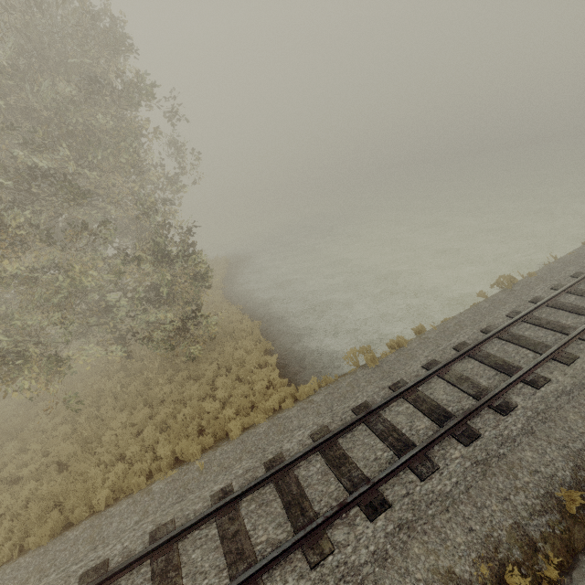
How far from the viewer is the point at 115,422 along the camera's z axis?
10430mm

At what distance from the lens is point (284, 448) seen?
7.80m

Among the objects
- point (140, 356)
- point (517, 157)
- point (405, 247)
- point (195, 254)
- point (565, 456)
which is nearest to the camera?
point (565, 456)

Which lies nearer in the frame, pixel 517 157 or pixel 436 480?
pixel 436 480

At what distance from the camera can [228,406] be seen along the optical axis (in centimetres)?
990

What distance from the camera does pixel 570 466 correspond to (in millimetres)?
6105

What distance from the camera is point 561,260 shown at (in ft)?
45.5

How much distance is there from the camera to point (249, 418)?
949 centimetres

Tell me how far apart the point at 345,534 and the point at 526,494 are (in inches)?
145

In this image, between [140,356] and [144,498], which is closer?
[144,498]

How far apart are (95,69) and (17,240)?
22.1ft

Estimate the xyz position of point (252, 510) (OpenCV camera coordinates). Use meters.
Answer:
(-0.89, 4.87, 6.54)

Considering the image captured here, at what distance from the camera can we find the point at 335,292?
17906 mm

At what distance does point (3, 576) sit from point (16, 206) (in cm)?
879

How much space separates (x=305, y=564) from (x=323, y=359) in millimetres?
7092

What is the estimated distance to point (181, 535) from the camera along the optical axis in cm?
632

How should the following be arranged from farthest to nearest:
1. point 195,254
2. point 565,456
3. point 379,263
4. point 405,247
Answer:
point 405,247
point 379,263
point 195,254
point 565,456

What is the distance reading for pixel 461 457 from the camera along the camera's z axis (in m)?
6.58

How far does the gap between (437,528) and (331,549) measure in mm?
2078

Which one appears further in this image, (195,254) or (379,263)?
(379,263)

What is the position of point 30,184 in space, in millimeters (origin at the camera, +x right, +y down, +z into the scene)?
(-6778, -2803, 7570)

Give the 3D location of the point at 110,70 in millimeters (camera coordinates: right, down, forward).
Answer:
(-6351, -7720, 10188)
